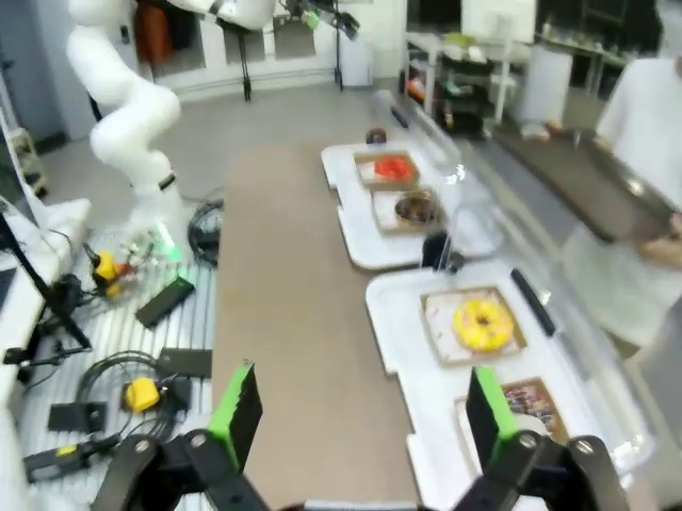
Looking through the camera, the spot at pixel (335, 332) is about 0.6 meters away.
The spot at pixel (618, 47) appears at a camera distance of 3.1 meters.
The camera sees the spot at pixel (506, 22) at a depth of 2.2 meters.
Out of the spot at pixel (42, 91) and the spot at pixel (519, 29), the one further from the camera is the spot at pixel (42, 91).
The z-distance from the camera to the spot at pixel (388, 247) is 0.7 meters.
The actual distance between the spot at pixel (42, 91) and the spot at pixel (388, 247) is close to 4.0 meters.
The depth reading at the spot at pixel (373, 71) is 3.5 meters.
